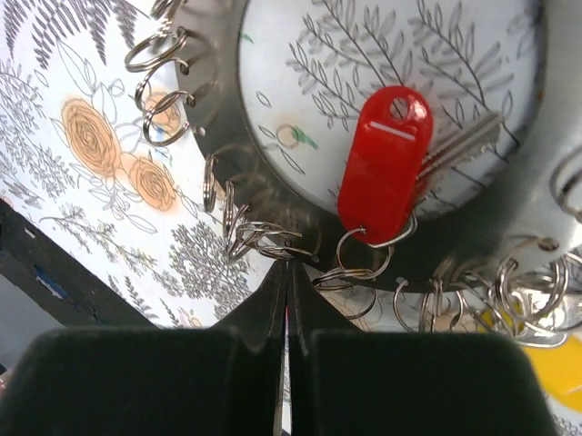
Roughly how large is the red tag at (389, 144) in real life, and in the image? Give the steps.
Real size ≈ 4.9 cm
Edges: (364, 242), (405, 87)
Apparent size = √((405 - 364)² + (242 - 87)²) = 160 px
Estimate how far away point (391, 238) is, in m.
0.114
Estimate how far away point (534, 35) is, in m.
0.080
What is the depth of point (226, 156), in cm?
13.9
